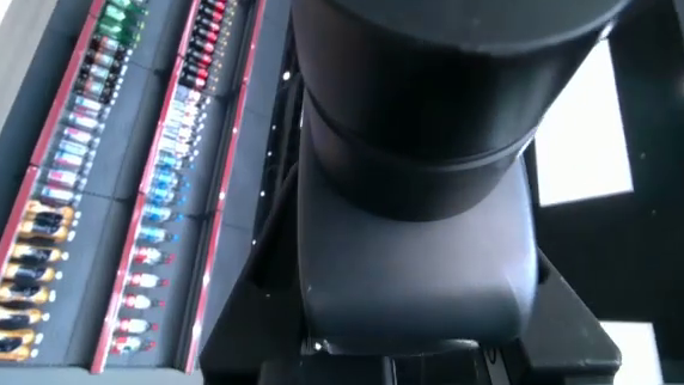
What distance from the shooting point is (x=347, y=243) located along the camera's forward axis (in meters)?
0.07

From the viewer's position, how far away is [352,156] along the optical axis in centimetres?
5.7

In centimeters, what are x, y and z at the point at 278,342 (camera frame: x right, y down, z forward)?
(-1.2, 2.8, 7.2)

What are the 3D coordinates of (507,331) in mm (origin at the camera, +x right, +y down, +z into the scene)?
(29, 25, 68)

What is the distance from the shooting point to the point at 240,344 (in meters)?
0.07

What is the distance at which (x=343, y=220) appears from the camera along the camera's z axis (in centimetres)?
7.0

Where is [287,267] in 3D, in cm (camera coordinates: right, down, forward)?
(-1.1, 1.6, 8.3)

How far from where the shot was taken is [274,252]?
0.09m

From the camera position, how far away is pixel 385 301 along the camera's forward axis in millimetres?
67

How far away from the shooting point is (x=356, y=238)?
2.71 inches

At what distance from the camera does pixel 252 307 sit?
0.251ft

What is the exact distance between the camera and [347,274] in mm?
68
